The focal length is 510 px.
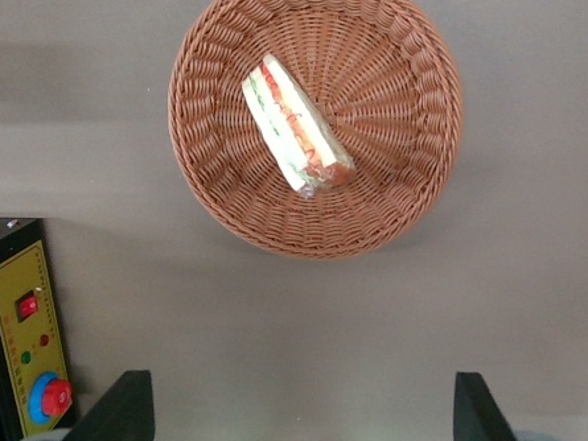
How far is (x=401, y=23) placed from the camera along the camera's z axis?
483mm

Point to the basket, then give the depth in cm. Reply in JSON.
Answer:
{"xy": [223, 189], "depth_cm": 56.9}

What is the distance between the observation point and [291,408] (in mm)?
686

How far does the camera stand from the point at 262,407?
690 millimetres

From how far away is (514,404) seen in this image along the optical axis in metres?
0.648

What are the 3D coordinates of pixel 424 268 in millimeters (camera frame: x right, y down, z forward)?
(157, 58, 602)

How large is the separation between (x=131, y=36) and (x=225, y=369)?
41.4 centimetres

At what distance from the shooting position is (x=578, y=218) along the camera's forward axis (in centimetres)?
56.1

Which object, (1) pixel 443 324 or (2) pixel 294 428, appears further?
(2) pixel 294 428

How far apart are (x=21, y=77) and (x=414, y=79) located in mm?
425

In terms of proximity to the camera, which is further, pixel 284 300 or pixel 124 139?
pixel 284 300

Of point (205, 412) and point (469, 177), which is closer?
point (469, 177)

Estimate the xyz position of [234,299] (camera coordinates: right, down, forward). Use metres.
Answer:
(-0.072, 0.097, 0.643)

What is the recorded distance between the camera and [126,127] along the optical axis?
59.0 cm

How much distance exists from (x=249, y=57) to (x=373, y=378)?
1.379 feet

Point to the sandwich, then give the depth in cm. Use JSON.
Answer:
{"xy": [295, 124], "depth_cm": 47.6}

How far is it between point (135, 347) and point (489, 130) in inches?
20.13

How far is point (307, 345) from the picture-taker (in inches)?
25.70

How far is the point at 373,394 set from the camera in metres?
0.666
